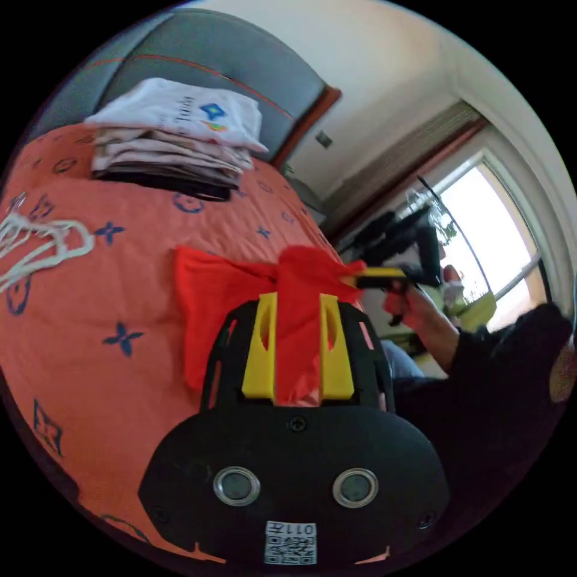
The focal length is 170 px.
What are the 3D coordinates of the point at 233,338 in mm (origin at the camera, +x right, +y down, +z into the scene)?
(-30, 23, 84)

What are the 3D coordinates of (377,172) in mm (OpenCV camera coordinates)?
(662, -940, 1008)

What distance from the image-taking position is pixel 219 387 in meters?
0.062

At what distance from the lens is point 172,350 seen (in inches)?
5.55

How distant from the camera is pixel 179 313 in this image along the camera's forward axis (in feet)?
0.540

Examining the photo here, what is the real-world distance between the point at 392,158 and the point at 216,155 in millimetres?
1365

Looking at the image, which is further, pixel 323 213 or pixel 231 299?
pixel 323 213

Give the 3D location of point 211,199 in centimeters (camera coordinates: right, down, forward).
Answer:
(-16.4, -19.4, 29.2)

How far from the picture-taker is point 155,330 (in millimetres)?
138

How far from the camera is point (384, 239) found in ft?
2.713

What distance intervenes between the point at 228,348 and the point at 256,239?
0.289m

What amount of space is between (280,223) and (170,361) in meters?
0.402

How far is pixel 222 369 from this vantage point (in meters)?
0.069

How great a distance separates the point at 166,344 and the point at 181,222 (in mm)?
188

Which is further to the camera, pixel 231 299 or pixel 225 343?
pixel 231 299

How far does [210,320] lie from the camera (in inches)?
7.13

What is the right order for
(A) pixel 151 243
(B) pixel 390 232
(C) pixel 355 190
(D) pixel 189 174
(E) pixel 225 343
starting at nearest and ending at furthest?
1. (E) pixel 225 343
2. (A) pixel 151 243
3. (D) pixel 189 174
4. (B) pixel 390 232
5. (C) pixel 355 190

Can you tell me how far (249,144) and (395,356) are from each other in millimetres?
718

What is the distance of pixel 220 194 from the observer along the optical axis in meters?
0.315

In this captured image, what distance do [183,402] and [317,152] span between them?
137.5 centimetres

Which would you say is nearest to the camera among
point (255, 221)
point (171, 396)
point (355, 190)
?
point (171, 396)

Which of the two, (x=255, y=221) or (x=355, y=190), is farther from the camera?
(x=355, y=190)

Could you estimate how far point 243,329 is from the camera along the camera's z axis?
89mm
